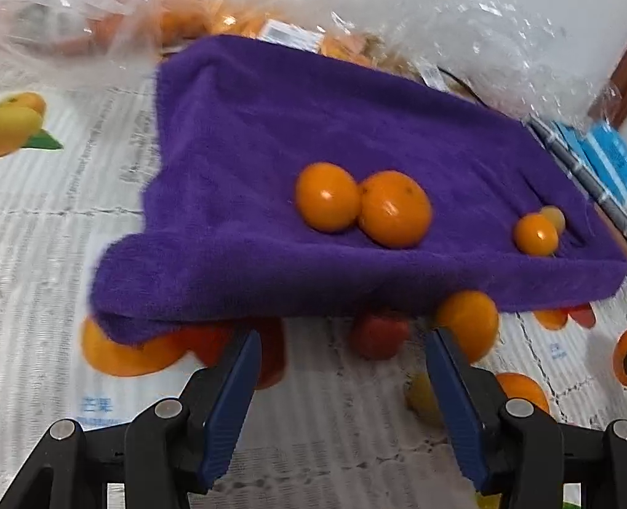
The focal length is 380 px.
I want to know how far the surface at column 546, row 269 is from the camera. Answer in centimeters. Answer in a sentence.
The estimated depth of the surface at column 546, row 269 from the camera is 18.6 centimetres.
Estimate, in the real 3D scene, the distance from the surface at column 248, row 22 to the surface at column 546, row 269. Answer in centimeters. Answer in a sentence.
The direct distance between the surface at column 248, row 22 and the surface at column 546, row 269 works out to 33.3 centimetres.
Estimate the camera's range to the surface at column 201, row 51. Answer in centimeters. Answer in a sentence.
Along the camera's viewing axis, the surface at column 201, row 51 is 21.1 centimetres out.
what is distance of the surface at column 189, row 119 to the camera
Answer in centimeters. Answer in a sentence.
Looking through the camera, the surface at column 189, row 119 is about 17.6 centimetres away.
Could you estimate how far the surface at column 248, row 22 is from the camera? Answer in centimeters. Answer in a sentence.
Seen from the camera, the surface at column 248, row 22 lies at a depth of 31.5 centimetres.
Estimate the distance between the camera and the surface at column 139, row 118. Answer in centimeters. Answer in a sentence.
From the lens, the surface at column 139, row 118 is about 21.2 centimetres away.
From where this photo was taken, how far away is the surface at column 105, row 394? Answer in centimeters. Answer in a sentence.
The surface at column 105, row 394 lies at roughly 11.4 centimetres from the camera.
